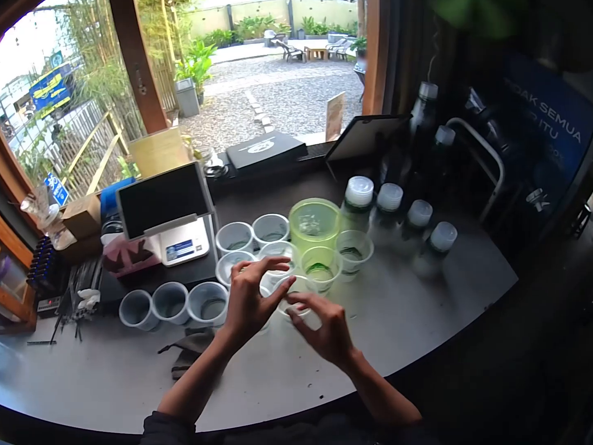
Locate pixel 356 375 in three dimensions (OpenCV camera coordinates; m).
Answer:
(0.098, 0.238, 0.333)

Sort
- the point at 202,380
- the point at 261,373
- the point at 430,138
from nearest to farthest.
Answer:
1. the point at 202,380
2. the point at 261,373
3. the point at 430,138

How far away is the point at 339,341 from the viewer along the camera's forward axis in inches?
12.88

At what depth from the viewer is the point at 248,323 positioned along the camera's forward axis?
1.063 feet

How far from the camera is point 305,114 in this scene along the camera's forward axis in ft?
11.806

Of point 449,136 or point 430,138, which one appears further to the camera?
point 430,138

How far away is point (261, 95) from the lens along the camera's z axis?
422.1 cm

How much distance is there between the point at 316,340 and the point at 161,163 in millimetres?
574

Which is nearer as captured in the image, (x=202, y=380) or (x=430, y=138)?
(x=202, y=380)

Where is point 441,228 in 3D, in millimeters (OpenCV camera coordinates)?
(344, 14, 527)

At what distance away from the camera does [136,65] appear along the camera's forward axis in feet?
1.614

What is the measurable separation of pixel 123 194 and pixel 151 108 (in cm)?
43.0

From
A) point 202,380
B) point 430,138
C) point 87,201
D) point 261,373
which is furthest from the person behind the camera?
point 430,138

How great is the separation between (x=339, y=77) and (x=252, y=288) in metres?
5.702

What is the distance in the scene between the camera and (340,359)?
1.078 feet

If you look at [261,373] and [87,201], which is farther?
[87,201]

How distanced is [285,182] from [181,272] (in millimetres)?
428

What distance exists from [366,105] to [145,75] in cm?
75.3

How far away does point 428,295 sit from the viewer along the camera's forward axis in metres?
0.580

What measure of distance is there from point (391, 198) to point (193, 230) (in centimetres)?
50.7

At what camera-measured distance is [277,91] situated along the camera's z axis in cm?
425.2

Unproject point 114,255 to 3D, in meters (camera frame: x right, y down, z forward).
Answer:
(-0.418, 0.078, 0.466)

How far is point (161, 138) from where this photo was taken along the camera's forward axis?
0.553 meters
